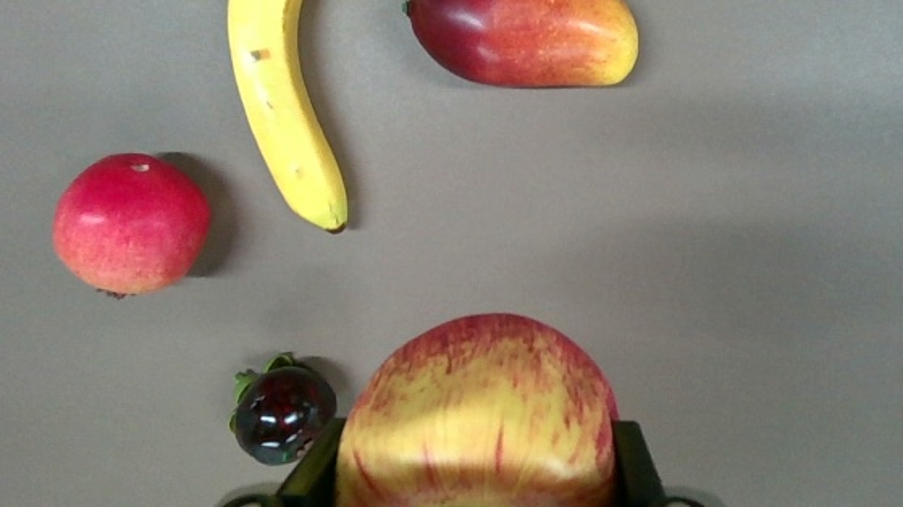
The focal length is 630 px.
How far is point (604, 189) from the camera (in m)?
0.381
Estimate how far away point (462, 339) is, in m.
0.142
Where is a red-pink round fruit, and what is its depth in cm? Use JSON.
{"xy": [131, 217], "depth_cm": 33.2}
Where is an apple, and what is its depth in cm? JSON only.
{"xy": [475, 499], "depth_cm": 11.7}
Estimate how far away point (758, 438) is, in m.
0.416
